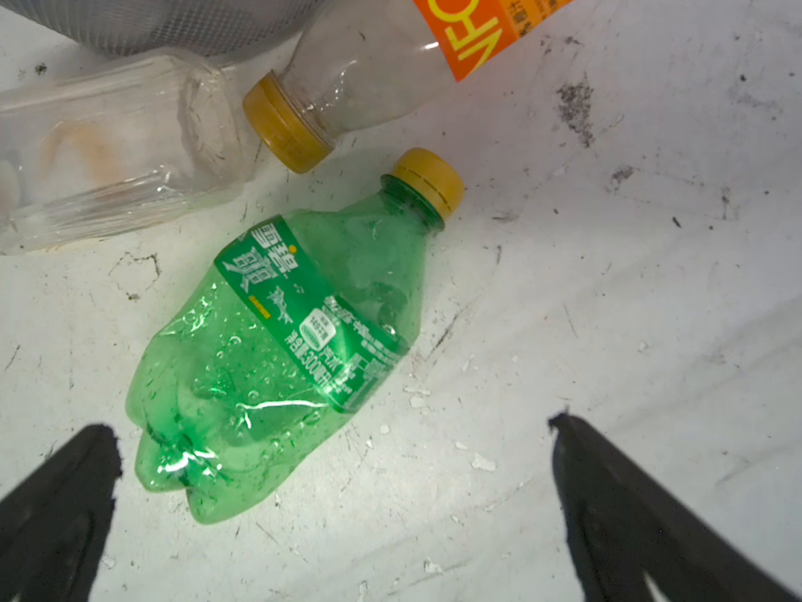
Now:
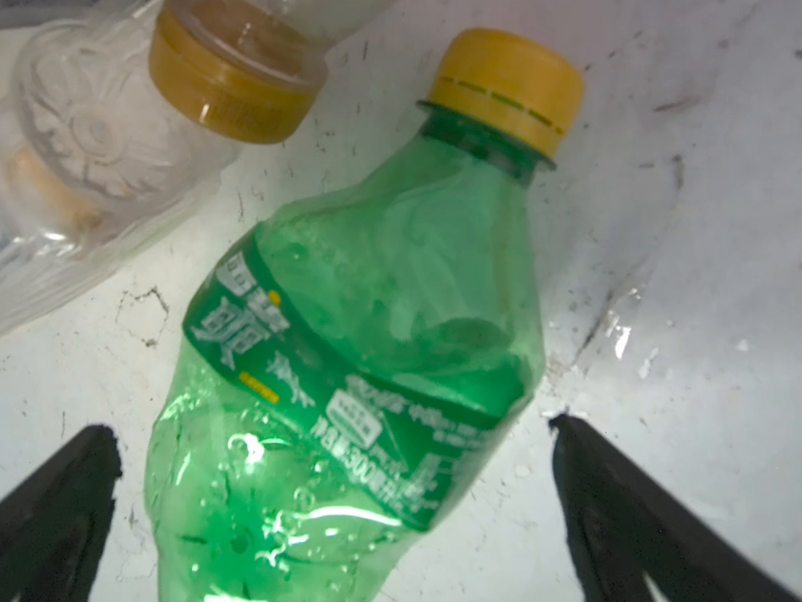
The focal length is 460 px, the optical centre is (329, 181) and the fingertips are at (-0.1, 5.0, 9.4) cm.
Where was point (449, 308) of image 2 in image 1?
[385, 277]
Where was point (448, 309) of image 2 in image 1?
[384, 278]
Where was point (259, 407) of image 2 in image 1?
[251, 323]
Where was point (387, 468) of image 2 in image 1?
[329, 363]
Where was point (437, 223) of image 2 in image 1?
[387, 233]
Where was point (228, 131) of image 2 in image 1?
[281, 156]
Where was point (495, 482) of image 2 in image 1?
[366, 436]
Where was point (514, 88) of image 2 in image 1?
[434, 180]
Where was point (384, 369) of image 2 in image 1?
[347, 297]
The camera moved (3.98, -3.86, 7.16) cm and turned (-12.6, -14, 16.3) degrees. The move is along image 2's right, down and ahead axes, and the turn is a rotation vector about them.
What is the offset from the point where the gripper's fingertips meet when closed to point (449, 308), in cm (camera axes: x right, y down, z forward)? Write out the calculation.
Same point in image 1: (385, 277)
Lens distortion: small
With the camera's turn undone = (385, 277) rotated by (12.6, 14, -16.3) degrees = (514, 141)
Shift in y = 141 - 308 = -167 px
Pixels from centre = 141 - 181 = -40 px
Depth = (focal length × move down - pixels from centre × move ahead) / shift = (460 × (-3.86) - (-40) × 7.16) / (-167) = (-1775.6 - (-286.4)) / (-167) = -1489.2 / (-167) = 8.9 cm
Right of the camera ≈ 2.3 cm
Down from the camera ≈ 2.3 cm
Offset = (right, down, depth) - fingertips = (2.3, 2.3, 8.9) - (-0.1, 5.0, 9.4) = (2.4, -2.7, -0.5) cm
Would closing now pinch that exact spot? no
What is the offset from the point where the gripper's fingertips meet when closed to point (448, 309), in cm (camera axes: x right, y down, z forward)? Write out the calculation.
Same point in image 1: (384, 278)
Lens distortion: small
With the camera's turn undone = (384, 278) rotated by (12.6, 14, -16.3) degrees = (513, 143)
Shift in y = 143 - 309 = -166 px
Pixels from centre = 143 - 181 = -38 px
Depth = (focal length × move down - pixels from centre × move ahead) / shift = (460 × (-3.86) - (-38) × 7.16) / (-166) = (-1775.6 - (-272.08)) / (-166) = -1503.52 / (-166) = 9.1 cm
Right of the camera = (x - centre x) × depth / focal length = (448 - 329) × 9.1 / 460 = 2.4 cm
Down from the camera = (y - centre y) × depth / focal length = (309 - 181) × 9.1 / 460 = 2.5 cm
Offset = (right, down, depth) - fingertips = (2.4, 2.5, 9.1) - (-0.1, 5.0, 9.4) = (2.5, -2.5, -0.3) cm
Would closing now pinch that exact spot? no
